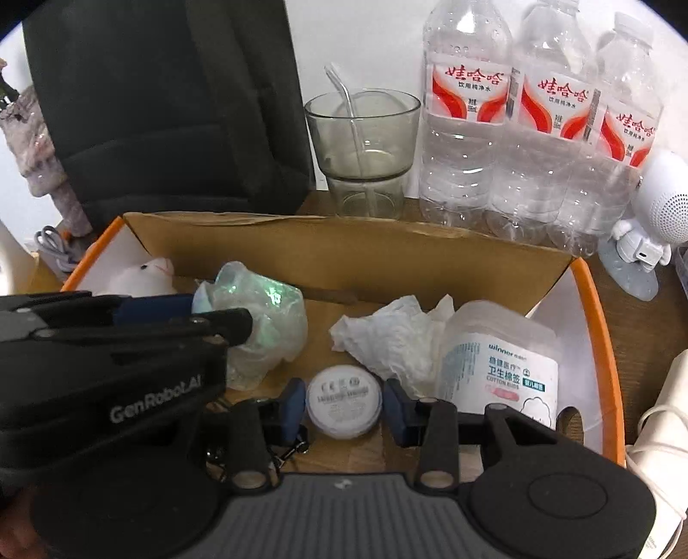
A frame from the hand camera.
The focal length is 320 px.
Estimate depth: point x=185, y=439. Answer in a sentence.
Relative to the camera, point x=185, y=439 sits at a depth of 0.068 meters.
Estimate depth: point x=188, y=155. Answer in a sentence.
Relative to the camera, point x=188, y=155 sits at a depth of 0.178 meters.
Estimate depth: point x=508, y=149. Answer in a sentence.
Relative to the camera, point x=508, y=149 sits at a depth of 0.179 meters.
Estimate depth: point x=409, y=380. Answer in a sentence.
Relative to the camera, point x=409, y=380 sits at a depth of 0.156 meters.
